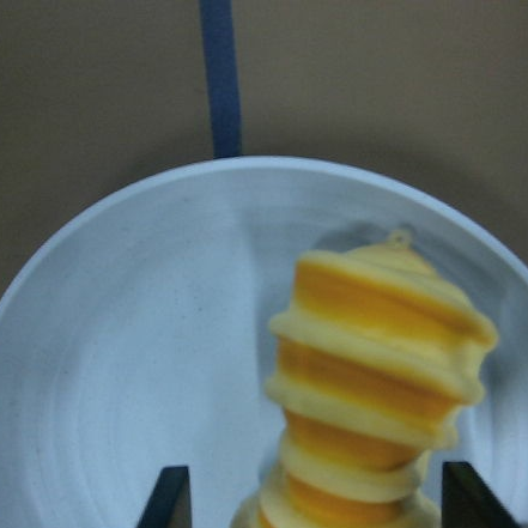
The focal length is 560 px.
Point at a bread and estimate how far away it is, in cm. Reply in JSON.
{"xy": [378, 358], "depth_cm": 14.1}
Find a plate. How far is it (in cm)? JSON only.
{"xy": [127, 358], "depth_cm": 19.6}
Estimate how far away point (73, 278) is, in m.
0.176
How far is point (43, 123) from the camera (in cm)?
18.9
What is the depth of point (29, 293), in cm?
17.2
